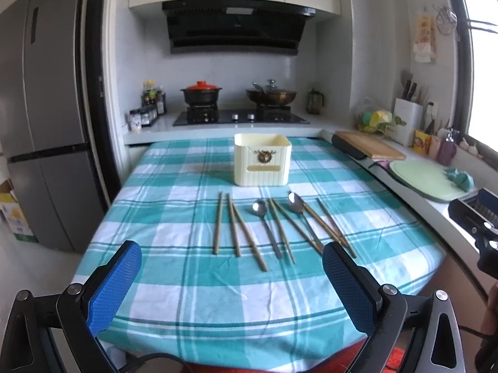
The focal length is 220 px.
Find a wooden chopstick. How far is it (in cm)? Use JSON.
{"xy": [272, 204], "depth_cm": 54.6}
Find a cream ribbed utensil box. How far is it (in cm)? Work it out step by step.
Pixel: (262, 157)
Edge pixels: (234, 159), (290, 160)
Apparent size = √((290 − 234)² + (160 − 159)²) = 56 px
Real size ≈ 15.9 cm
Depth = focal length × real size / apparent size = 220 × 15.9 / 56 = 62.5 cm
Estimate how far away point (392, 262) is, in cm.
33.9
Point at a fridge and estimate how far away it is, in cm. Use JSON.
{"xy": [54, 174], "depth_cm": 95.6}
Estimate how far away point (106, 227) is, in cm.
45.8
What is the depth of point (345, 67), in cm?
104.5
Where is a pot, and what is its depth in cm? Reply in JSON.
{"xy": [204, 94], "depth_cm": 115.7}
